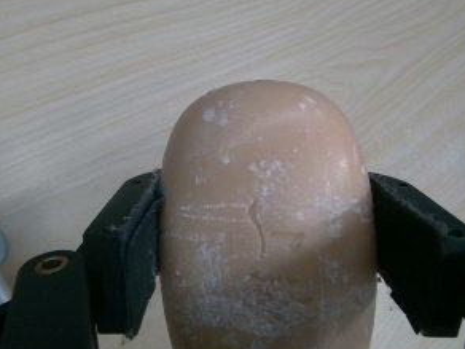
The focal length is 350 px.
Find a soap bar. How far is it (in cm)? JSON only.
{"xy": [268, 262], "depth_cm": 7.8}
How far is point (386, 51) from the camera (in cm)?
31.4
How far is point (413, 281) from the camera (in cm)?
7.5
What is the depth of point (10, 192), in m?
0.18
